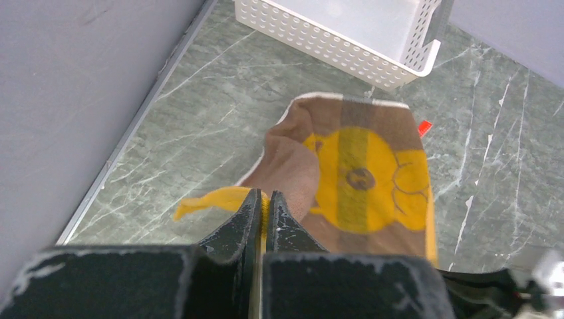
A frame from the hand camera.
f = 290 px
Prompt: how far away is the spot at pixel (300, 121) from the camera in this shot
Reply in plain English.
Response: About 40.9 centimeters from the camera.

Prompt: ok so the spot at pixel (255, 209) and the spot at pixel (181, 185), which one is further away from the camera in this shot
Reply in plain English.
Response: It would be the spot at pixel (181, 185).

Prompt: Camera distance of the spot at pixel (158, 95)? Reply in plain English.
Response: It's about 40.4 centimeters away.

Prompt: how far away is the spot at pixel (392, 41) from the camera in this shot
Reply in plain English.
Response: The spot at pixel (392, 41) sits about 47.0 centimeters away.

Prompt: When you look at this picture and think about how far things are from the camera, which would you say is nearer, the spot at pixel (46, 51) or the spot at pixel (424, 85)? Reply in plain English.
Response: The spot at pixel (46, 51) is closer.

